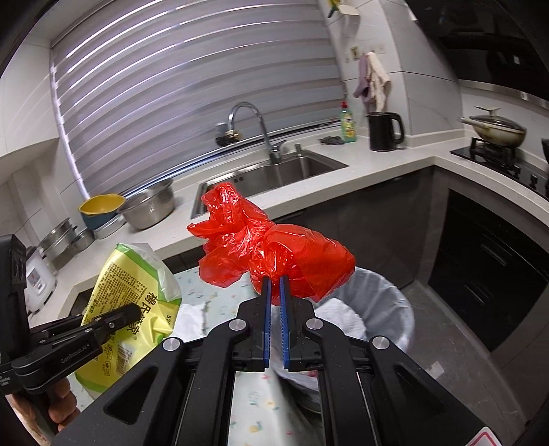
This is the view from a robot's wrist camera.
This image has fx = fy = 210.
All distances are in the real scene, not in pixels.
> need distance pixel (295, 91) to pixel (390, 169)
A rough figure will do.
72 cm
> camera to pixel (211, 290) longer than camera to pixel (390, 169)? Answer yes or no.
No
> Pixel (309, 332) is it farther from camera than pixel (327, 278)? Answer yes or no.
No
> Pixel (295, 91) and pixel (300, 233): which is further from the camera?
Pixel (295, 91)
